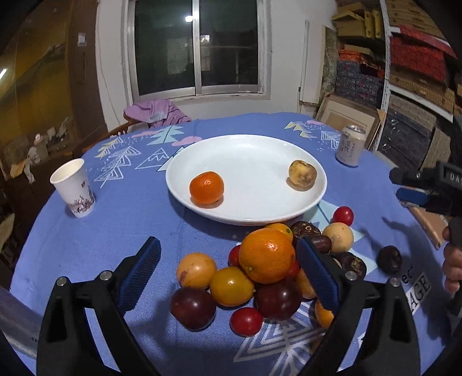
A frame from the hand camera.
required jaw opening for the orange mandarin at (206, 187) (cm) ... 4.5
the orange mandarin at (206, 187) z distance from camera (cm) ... 21.8
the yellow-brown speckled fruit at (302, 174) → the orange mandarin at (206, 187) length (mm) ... 140
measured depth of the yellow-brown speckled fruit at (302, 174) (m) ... 0.245
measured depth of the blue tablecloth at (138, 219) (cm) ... 23.1
